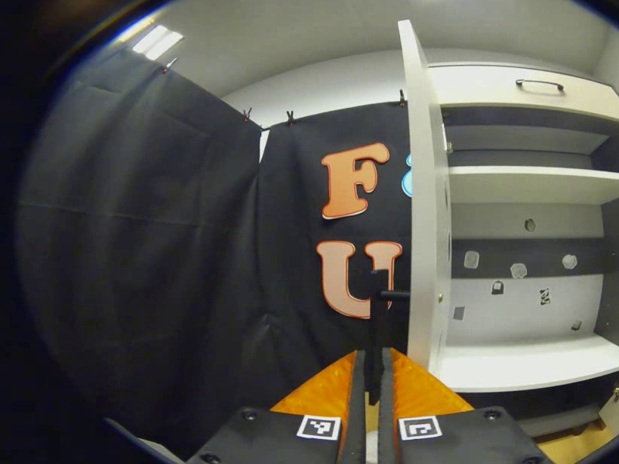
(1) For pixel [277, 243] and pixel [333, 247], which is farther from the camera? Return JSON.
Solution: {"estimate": "pixel [277, 243]"}
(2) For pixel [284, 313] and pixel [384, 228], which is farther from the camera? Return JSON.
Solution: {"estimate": "pixel [284, 313]"}
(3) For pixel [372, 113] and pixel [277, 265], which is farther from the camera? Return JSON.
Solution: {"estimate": "pixel [277, 265]"}
